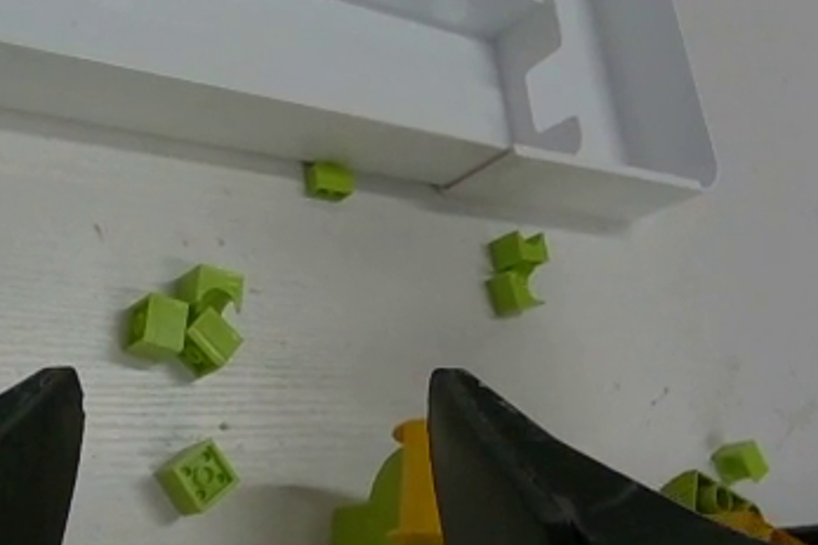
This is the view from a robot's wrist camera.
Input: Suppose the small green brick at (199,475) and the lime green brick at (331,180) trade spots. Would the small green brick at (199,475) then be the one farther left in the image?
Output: No.
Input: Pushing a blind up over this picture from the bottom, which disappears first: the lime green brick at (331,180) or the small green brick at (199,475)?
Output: The small green brick.
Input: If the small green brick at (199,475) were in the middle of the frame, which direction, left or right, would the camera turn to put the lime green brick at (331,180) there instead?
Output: Right.
